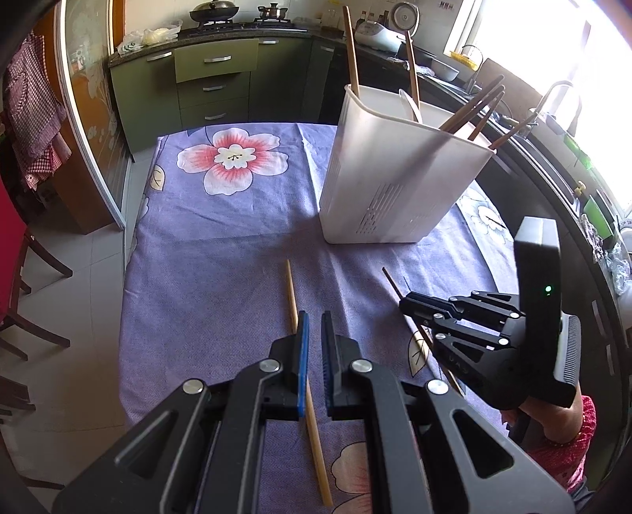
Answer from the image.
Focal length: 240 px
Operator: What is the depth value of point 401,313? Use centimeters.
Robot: The depth is 23.9 centimeters.
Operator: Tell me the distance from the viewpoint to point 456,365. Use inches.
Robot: Close to 5.1 inches.
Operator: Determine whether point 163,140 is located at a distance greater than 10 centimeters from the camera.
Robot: yes
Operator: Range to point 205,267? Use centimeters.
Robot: The depth is 22.9 centimeters.
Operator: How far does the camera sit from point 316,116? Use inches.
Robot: I'd estimate 57.3 inches.
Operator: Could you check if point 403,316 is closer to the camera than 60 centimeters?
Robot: yes
